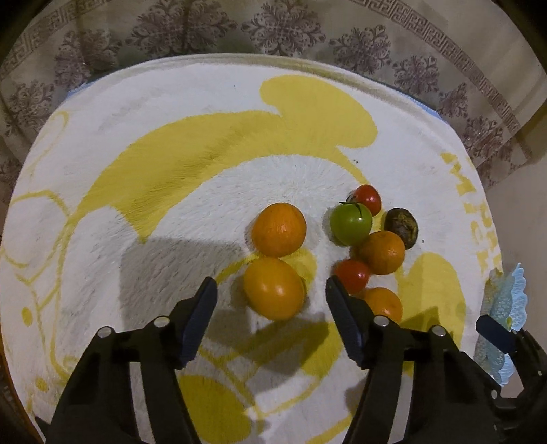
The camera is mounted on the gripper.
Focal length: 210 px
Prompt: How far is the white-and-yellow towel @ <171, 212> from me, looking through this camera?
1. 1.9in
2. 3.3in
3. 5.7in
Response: 3.

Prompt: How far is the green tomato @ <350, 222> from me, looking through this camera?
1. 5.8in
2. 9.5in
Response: 1.

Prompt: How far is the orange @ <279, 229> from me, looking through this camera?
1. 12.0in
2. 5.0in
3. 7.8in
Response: 2.

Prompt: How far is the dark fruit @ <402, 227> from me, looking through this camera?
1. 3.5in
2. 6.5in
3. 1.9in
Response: 2.

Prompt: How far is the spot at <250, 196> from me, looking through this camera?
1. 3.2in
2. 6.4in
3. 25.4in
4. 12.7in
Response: 2.

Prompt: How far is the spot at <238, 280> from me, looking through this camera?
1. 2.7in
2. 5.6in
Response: 2.

